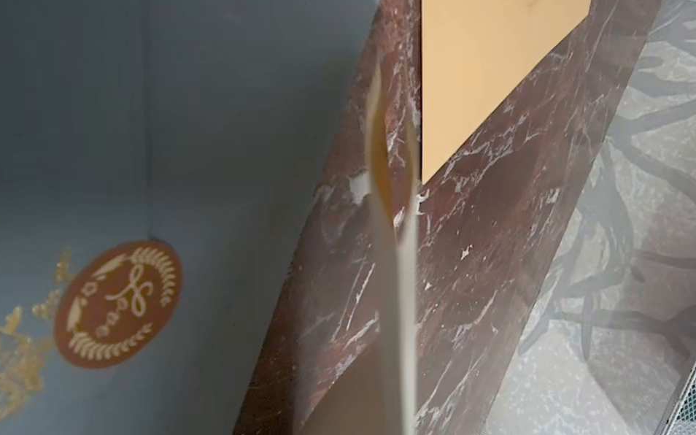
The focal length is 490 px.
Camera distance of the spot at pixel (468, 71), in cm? Estimated at 22.2 centimeters.
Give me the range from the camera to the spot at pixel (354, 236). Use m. I'd say 0.198 meters.
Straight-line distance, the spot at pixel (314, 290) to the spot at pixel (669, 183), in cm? It comes to 69.0 centimeters.
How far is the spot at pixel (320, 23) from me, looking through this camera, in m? The depth is 0.137 meters.
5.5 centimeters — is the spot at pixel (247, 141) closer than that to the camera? No
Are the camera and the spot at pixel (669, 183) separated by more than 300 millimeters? Yes
